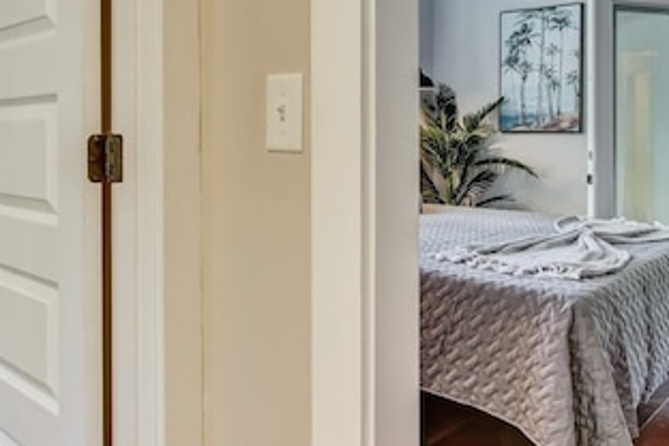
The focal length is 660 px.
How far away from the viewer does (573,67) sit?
472 centimetres

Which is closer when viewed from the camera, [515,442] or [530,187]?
[515,442]

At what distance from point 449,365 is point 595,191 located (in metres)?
1.91

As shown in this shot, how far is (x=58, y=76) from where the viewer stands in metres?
1.13

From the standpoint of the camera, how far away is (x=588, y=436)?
7.30ft

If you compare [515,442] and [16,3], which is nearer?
[16,3]

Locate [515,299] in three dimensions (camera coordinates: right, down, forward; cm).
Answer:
(59, 24, 235)

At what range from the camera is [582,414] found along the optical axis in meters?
2.24

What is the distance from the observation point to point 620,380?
2.35 meters

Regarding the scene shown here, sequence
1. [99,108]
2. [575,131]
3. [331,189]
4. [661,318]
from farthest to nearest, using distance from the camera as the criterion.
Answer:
1. [575,131]
2. [661,318]
3. [99,108]
4. [331,189]

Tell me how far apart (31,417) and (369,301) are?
80 centimetres

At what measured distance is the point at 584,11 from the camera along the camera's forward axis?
15.3 feet

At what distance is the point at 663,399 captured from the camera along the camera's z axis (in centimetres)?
330

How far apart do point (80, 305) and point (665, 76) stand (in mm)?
4087

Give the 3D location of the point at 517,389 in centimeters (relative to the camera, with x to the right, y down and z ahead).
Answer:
(58, 53, 233)

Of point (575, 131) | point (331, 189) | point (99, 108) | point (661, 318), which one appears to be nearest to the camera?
point (331, 189)

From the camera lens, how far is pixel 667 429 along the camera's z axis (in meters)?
2.99

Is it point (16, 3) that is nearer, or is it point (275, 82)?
point (275, 82)

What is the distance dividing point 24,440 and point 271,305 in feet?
2.21

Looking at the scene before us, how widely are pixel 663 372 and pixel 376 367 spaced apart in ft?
7.01

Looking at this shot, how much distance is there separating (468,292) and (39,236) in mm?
1607

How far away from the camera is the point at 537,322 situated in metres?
2.27

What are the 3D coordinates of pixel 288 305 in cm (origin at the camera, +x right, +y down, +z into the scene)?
(-7, 12, 102)
